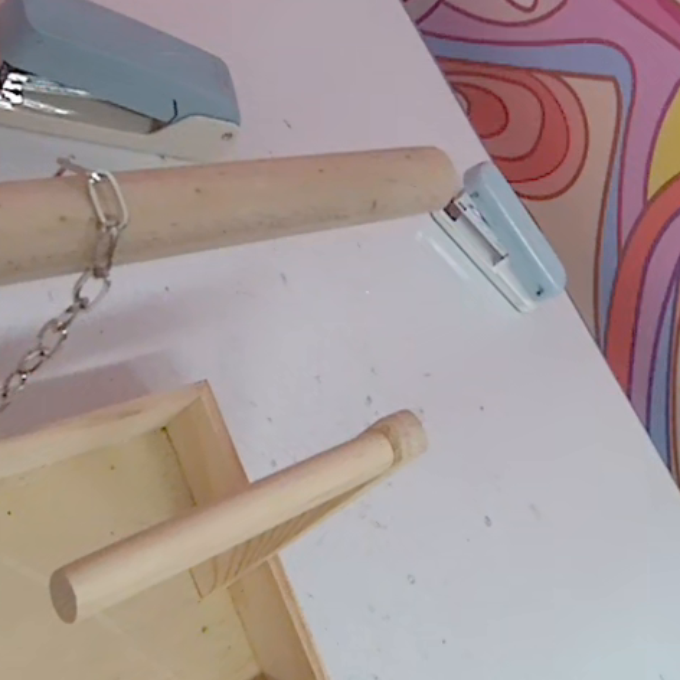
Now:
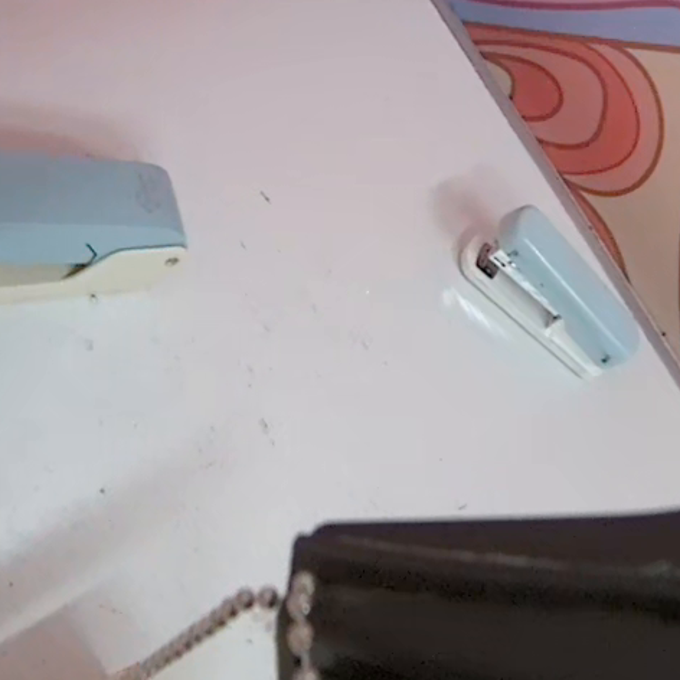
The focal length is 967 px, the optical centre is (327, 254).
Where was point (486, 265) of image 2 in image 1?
[451, 210]
